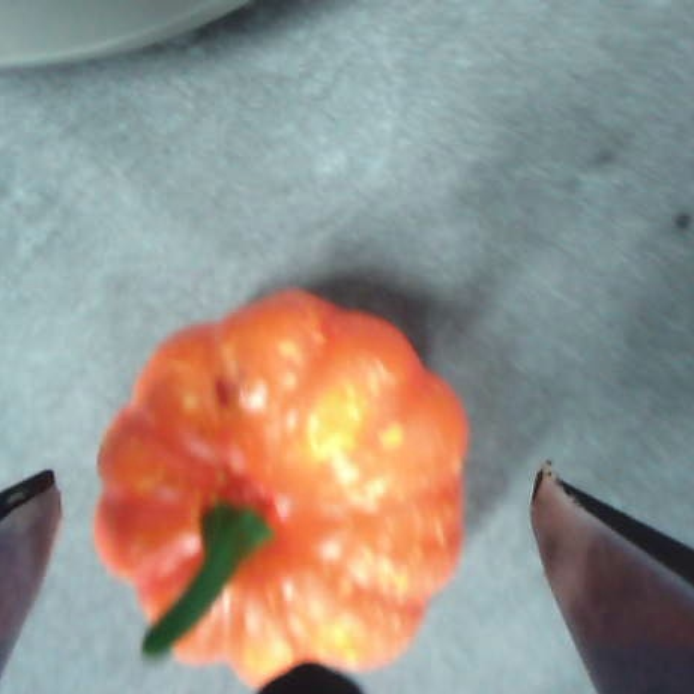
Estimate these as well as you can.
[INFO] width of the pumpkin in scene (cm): 7.4
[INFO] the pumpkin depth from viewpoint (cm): 13.2
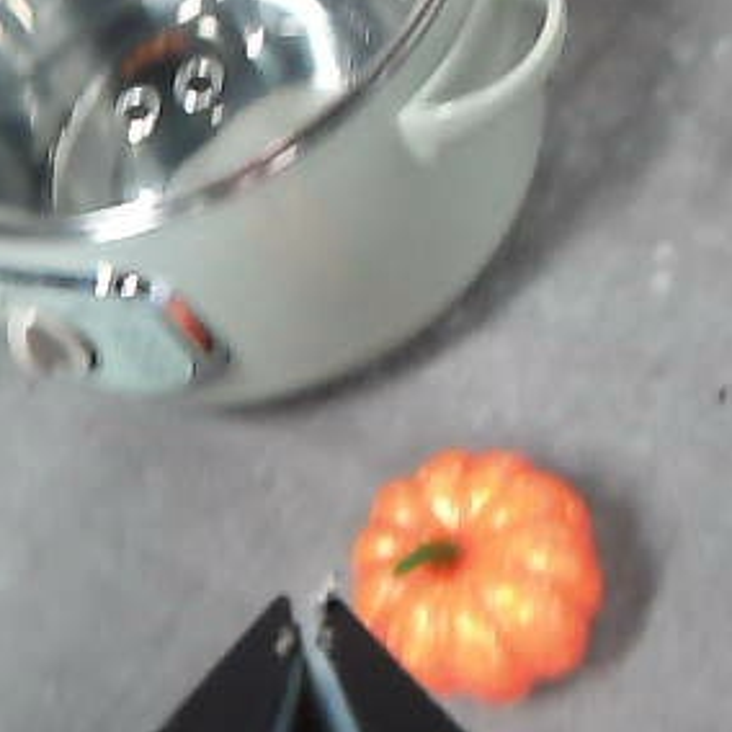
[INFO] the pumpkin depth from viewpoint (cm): 36.1
